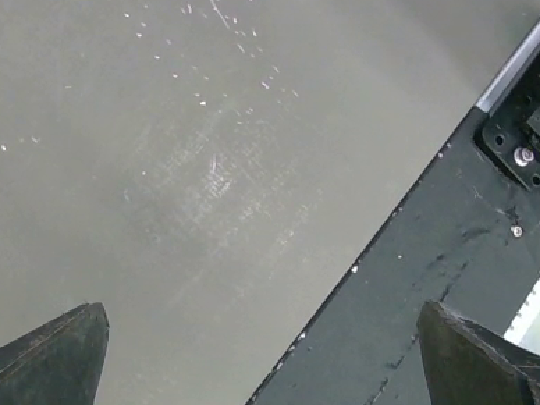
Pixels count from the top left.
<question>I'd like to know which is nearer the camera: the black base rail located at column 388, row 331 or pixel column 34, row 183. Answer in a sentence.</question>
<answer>It looks like pixel column 34, row 183 is nearer.</answer>
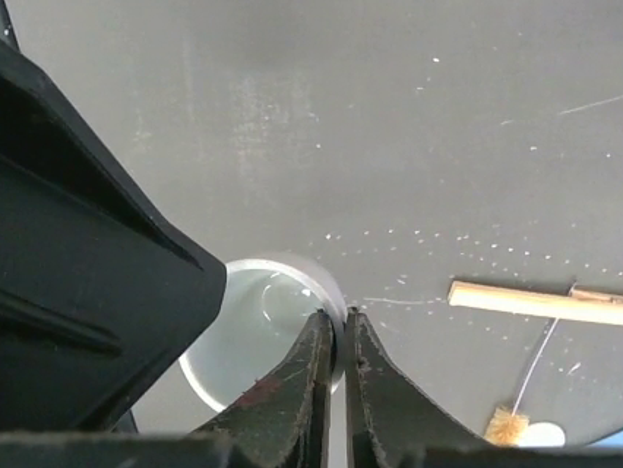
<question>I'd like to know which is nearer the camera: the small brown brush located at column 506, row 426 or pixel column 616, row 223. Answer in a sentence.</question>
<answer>It looks like pixel column 616, row 223 is nearer.</answer>
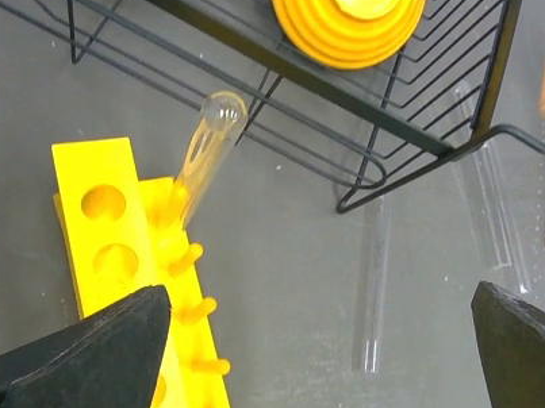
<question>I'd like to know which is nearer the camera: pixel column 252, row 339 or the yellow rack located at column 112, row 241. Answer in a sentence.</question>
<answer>It looks like the yellow rack located at column 112, row 241 is nearer.</answer>
